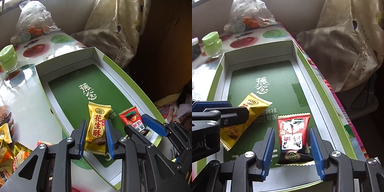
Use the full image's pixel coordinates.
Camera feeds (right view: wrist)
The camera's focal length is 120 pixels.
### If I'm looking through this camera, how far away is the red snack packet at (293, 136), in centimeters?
11.9 cm.

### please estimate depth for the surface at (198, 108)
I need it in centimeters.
10.2 cm, roughly.

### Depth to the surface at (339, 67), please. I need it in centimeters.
Somewhere near 48.6 cm.

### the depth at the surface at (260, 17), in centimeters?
Somewhere near 36.9 cm.

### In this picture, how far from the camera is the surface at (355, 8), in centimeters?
Approximately 34.2 cm.

